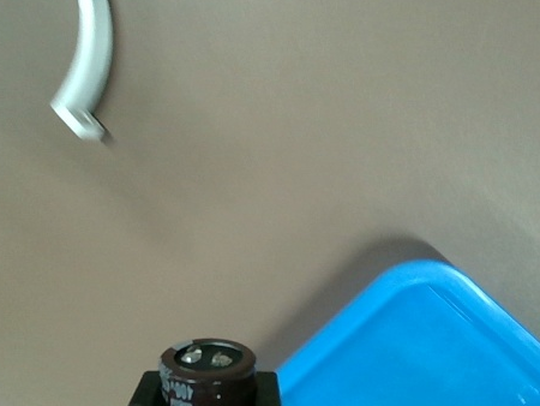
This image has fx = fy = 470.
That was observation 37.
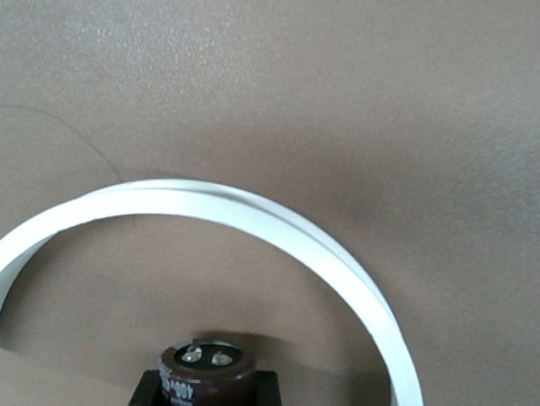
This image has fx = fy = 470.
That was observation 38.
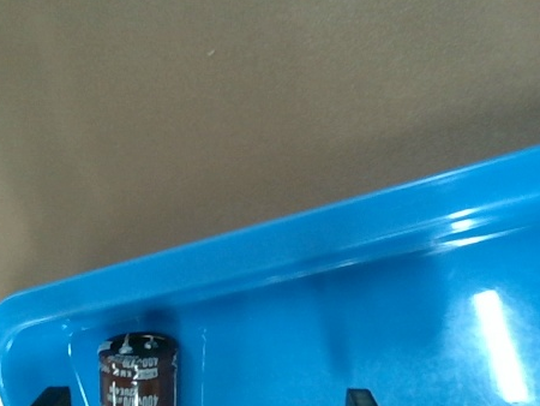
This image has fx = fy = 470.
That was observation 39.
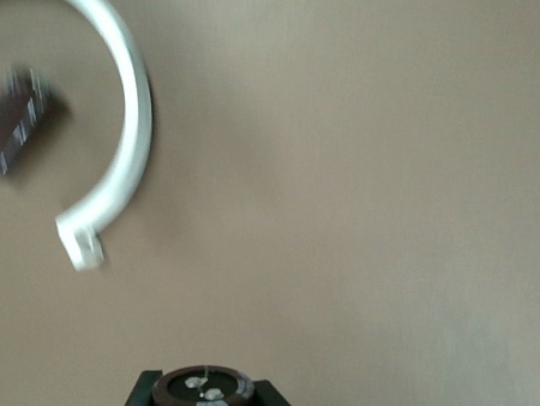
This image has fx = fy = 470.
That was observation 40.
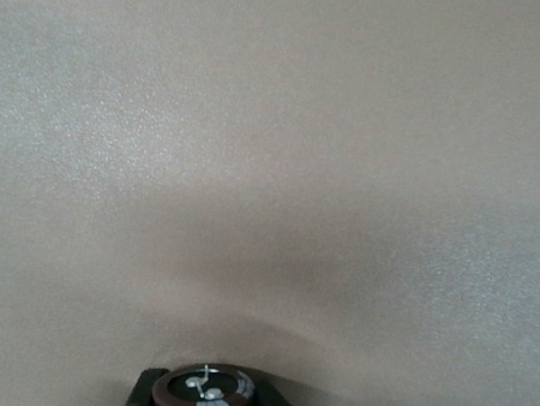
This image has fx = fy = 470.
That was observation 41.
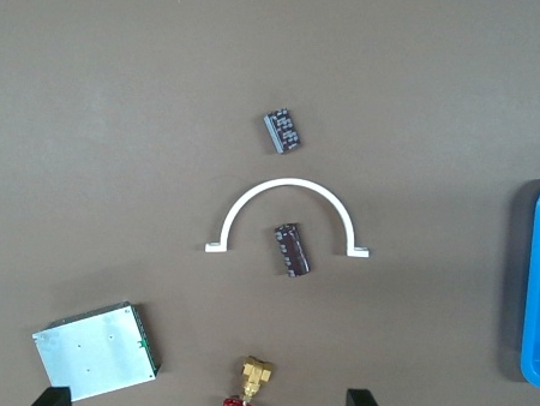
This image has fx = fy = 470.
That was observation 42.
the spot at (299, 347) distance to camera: 599 mm
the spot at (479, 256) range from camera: 603 mm
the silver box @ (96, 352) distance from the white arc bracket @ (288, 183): 313 mm
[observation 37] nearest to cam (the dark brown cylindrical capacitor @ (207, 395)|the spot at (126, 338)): the dark brown cylindrical capacitor @ (207, 395)
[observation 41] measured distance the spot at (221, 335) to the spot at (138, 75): 88 mm
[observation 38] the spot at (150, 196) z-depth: 130 mm
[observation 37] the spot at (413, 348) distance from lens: 327 mm
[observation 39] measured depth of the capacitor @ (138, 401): 159 mm
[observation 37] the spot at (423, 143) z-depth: 301 mm
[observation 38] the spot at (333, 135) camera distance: 145 mm
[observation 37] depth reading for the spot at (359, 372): 336 mm
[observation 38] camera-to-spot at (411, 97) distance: 142 mm
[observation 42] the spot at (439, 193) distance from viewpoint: 593 mm
